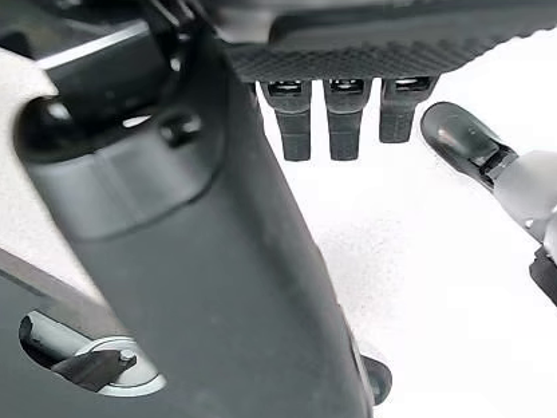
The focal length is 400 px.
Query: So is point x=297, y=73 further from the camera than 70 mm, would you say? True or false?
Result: true
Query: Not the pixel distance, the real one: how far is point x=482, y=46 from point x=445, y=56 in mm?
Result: Approximately 8 mm.
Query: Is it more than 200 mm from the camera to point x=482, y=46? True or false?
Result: false
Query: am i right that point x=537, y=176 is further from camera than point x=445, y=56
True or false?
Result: true
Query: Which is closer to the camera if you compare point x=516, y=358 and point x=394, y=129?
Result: Should be point x=394, y=129.
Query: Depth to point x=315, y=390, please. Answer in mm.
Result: The depth is 65 mm.
